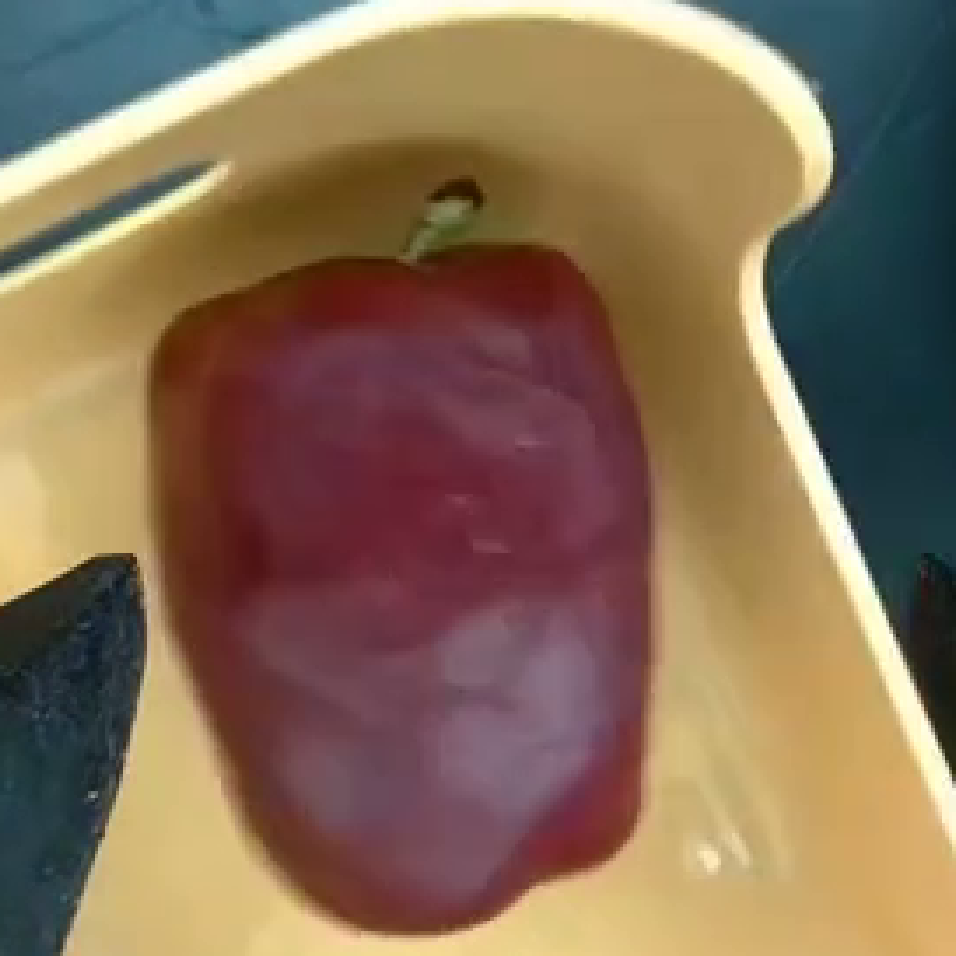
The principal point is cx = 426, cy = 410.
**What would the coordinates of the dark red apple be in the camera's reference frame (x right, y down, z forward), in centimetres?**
-0.2, 1.8, 12.3

